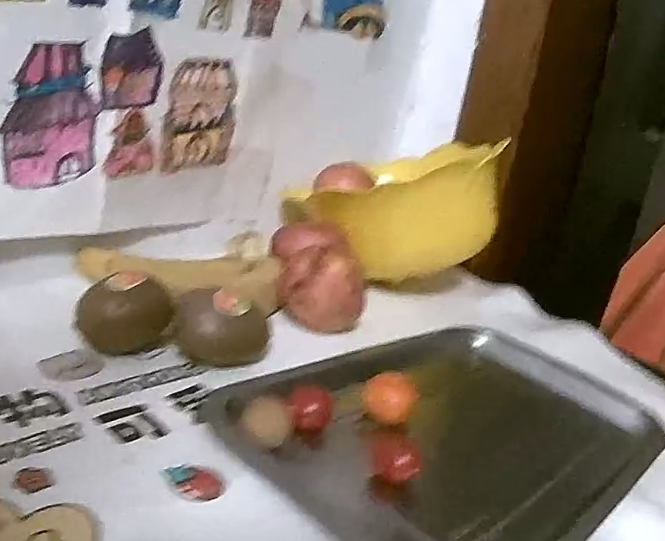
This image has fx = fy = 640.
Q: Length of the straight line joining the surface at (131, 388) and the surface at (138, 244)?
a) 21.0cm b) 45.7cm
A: a
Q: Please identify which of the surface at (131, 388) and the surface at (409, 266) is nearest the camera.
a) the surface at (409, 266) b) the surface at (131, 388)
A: b
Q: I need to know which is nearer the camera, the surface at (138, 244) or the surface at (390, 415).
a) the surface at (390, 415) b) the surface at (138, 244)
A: a
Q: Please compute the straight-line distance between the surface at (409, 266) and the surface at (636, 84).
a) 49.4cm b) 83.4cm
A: a
